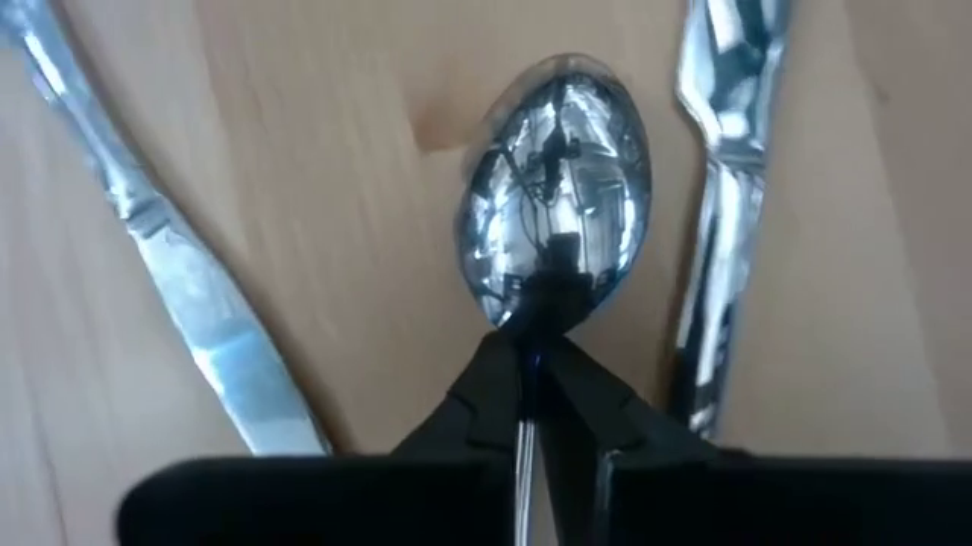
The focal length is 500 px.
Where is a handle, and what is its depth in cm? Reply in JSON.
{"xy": [734, 182], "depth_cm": 10.1}
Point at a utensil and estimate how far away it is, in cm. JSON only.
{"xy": [568, 166], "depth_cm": 9.9}
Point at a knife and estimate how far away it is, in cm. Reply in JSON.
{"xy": [237, 358], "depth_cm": 11.6}
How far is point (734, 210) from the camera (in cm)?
10.1
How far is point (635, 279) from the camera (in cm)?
10.6
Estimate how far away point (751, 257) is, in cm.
10.2
